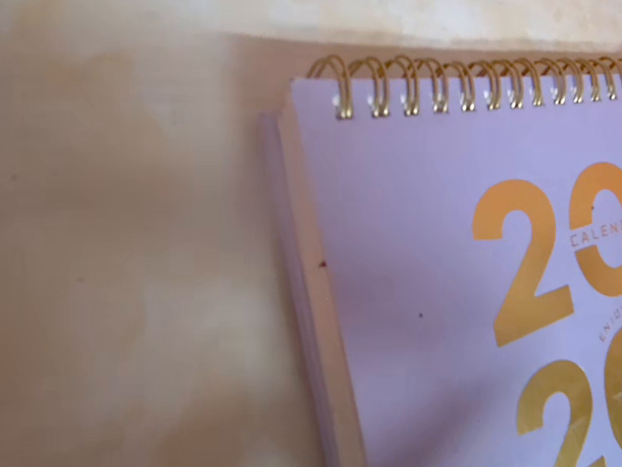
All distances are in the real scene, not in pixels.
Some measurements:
The direct distance between point 493,342 and point 458,278 works out to 1.6 cm.
In camera coordinates, point 99,230 has a depth of 10.3 cm.
The real-world distance between point 128,210 and point 221,287 is approximately 2.1 cm.
Looking through the camera, point 155,68 is about 10.9 cm away.
Between point 155,68 and point 231,426, the distance is 6.6 cm.
Point 128,210 lies at roughly 10.5 cm from the camera.
